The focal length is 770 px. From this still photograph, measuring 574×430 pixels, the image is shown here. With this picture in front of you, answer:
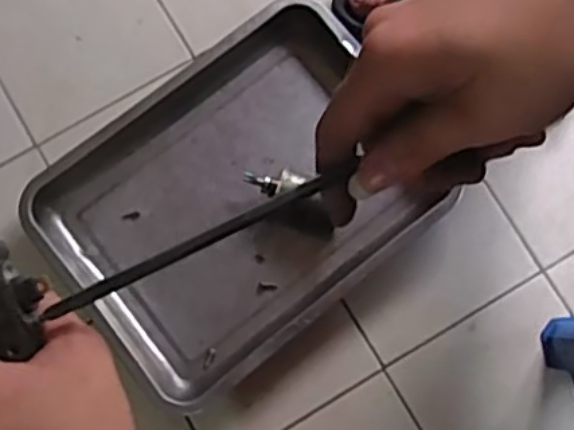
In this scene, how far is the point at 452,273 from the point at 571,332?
0.447 ft

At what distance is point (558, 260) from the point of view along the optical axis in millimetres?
819

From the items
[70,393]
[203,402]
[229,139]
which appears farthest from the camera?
[229,139]

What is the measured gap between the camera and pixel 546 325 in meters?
0.800

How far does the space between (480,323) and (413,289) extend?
0.254 ft

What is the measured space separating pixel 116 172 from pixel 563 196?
0.487 meters

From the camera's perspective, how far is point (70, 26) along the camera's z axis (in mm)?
871

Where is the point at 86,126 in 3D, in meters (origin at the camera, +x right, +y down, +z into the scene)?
(-0.222, -0.097, 0.850)

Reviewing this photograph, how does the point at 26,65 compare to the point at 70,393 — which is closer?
the point at 70,393

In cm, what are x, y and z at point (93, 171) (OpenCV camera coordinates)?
(-21.1, -4.8, 83.6)

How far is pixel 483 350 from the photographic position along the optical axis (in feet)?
2.624

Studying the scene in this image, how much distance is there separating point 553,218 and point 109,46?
529 mm

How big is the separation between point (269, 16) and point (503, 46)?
1.875 ft

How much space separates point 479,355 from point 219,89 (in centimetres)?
39.6

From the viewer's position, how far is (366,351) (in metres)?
0.798

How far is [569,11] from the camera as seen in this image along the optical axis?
0.273 m

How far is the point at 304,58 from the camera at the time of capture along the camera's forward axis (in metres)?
0.854

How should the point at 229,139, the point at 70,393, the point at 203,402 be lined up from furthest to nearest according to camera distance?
1. the point at 229,139
2. the point at 203,402
3. the point at 70,393

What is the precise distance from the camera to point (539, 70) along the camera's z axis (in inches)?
10.88

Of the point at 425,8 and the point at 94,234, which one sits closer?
the point at 425,8

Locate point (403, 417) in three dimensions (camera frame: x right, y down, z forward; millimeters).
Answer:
(119, 207, 787)

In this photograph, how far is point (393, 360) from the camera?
0.797 metres
